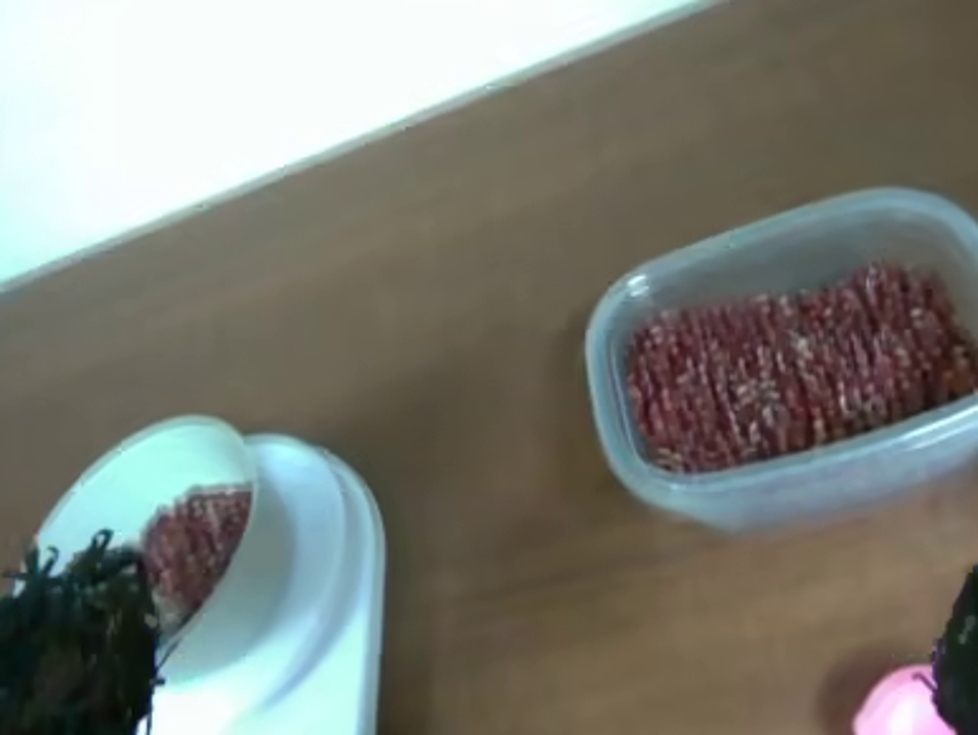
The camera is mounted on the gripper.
range to the bowl at pixel (806, 247) from gripper tips	28.1 cm
the pink scoop side relative to gripper (left/right)	right
approach-axis distance from the gripper tips to the pink scoop	12.0 cm
